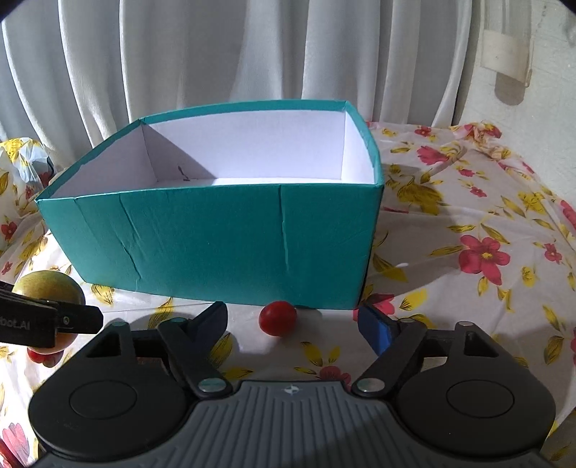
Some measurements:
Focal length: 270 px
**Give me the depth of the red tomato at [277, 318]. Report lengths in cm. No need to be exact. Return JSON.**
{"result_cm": 18}

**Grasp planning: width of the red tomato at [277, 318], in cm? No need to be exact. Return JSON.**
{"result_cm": 3}

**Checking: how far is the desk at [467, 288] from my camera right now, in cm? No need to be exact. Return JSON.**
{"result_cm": 21}

